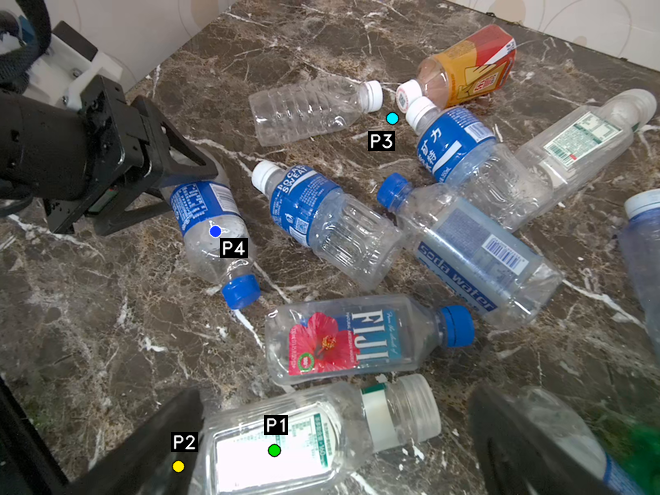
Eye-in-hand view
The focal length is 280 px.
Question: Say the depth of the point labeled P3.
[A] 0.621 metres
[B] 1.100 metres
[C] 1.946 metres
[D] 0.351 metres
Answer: D

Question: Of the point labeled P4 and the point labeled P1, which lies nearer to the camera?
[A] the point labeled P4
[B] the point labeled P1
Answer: B

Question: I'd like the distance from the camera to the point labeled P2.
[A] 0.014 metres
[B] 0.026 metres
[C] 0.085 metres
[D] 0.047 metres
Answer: C

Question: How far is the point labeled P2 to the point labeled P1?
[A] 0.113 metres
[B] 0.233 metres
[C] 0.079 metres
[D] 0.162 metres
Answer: A

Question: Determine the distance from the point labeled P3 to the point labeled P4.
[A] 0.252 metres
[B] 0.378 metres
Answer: A

